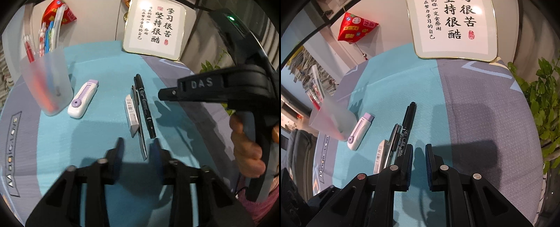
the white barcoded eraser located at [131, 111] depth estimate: 14.4 cm
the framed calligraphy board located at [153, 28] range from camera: 25.5 cm
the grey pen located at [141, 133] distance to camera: 13.8 cm
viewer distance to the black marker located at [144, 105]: 16.5 cm
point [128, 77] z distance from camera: 21.2 cm
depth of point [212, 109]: 20.8 cm
